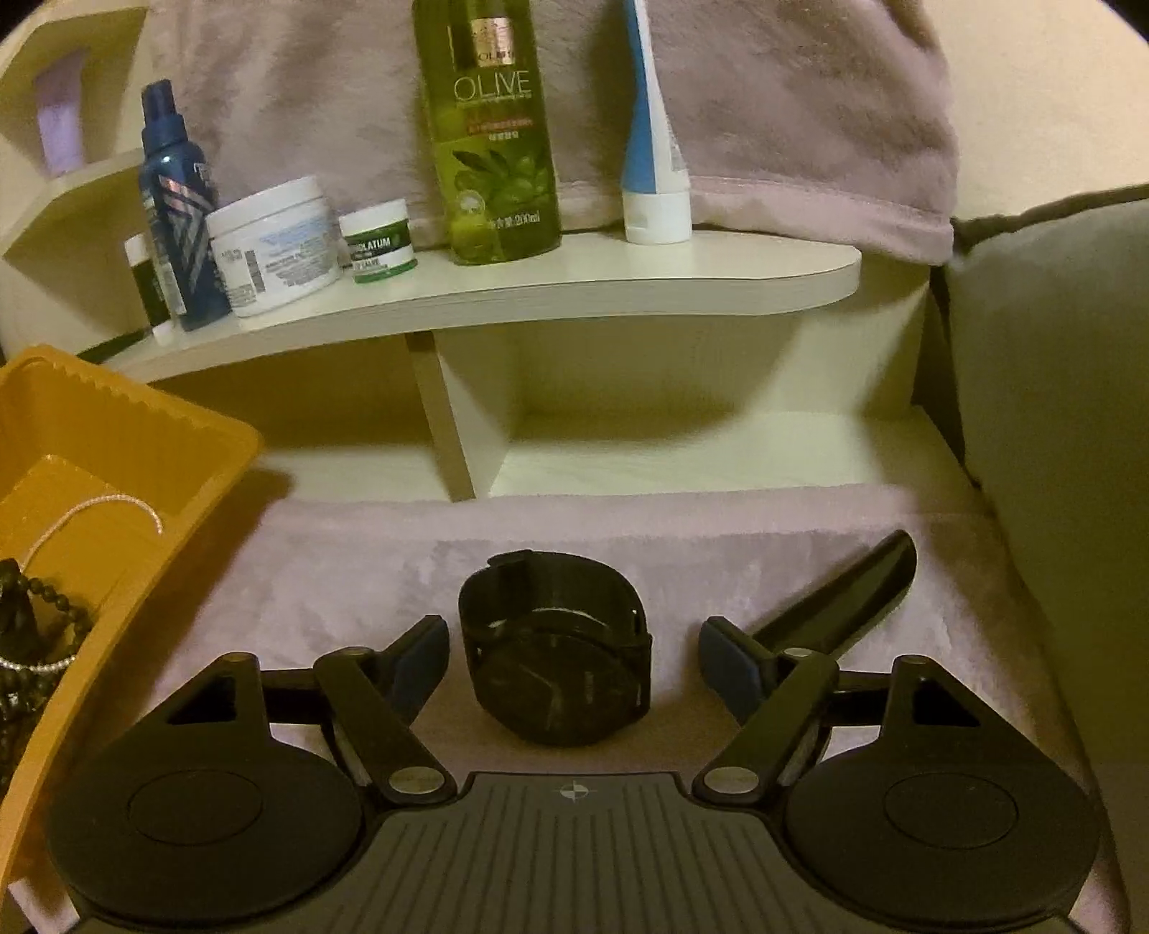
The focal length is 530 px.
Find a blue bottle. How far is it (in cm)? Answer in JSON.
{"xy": [177, 190], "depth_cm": 18.9}
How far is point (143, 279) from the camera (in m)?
0.24
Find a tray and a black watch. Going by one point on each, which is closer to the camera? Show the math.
Tray: pixel (181, 462), depth ~ 22.8 cm
Black watch: pixel (556, 640), depth ~ 12.3 cm
Depths: 12.3 < 22.8
Answer: black watch
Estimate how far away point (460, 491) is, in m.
0.24
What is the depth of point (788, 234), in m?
0.20
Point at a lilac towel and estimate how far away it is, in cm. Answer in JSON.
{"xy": [811, 111], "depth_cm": 16.7}
